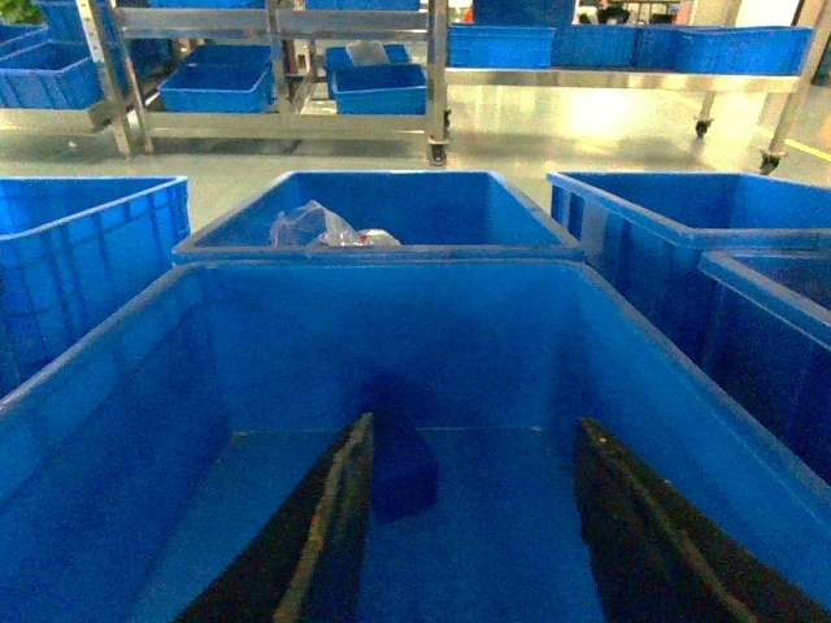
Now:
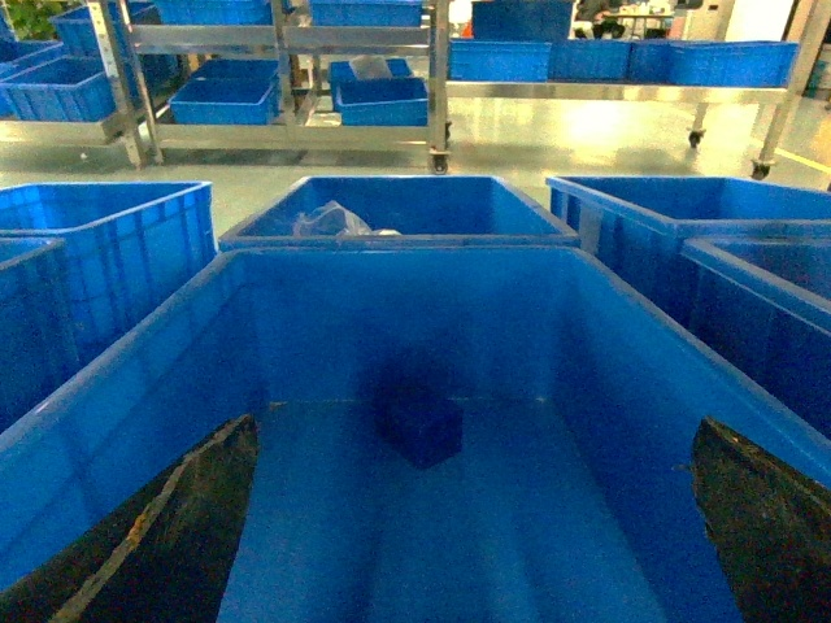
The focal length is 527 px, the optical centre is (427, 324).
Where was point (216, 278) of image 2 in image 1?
[160, 298]
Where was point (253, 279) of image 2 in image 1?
[210, 297]
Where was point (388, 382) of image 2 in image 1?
[366, 410]
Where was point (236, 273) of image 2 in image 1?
[188, 291]
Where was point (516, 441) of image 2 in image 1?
[507, 483]
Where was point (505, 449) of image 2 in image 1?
[495, 493]
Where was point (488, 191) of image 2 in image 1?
[485, 189]
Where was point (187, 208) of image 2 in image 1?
[158, 207]
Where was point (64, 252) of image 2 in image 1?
[2, 261]
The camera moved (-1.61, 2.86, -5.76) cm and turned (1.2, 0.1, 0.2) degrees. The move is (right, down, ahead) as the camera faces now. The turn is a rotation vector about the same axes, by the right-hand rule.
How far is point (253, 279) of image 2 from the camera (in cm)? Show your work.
In image 1: (210, 297)
Lens distortion: small
Corrected for the turn = (210, 297) rotated by (-1.2, -0.1, -0.2) degrees = (209, 309)
Parallax in x = 209 - 253 = -44 px
Pixels from centre = 209 - 427 = -218 px
Depth = (focal length · move right - pixels from centre · move ahead) / parallax = (527 · (-1.61) - (-218) · (-5.76)) / (-44) = (-848.47 - 1255.68) / (-44) = -2104.15 / (-44) = 47.8 cm
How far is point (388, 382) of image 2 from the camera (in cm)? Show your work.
In image 1: (366, 410)
Lens distortion: small
Corrected for the turn = (366, 410) rotated by (-1.2, -0.1, -0.2) degrees = (365, 422)
Parallax in y = 422 - 382 = 40 px
Pixels from centre = 422 - 324 = 98 px
Depth = (focal length · move down - pixels from centre · move ahead) / parallax = (527 · 2.86 - 98 · (-5.76)) / 40 = (1507.22 - (-564.48)) / 40 = 2071.7 / 40 = 51.8 cm
